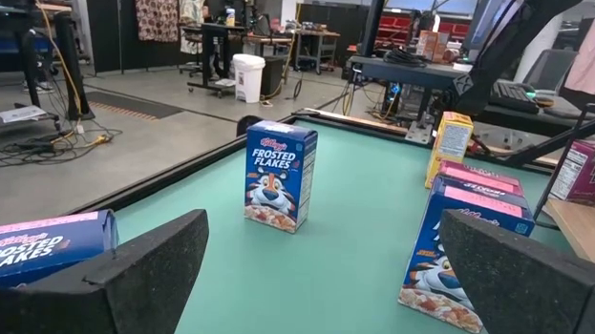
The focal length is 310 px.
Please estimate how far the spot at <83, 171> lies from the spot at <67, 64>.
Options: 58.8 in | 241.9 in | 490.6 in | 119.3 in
58.8 in
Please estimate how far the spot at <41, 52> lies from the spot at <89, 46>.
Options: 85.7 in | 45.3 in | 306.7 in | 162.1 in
85.7 in
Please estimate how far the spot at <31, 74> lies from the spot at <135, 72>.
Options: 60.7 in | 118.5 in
118.5 in
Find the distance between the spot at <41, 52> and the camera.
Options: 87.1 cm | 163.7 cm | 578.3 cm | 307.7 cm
307.7 cm
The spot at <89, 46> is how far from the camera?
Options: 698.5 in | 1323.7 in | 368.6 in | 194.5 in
194.5 in
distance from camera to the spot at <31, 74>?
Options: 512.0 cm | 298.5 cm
298.5 cm
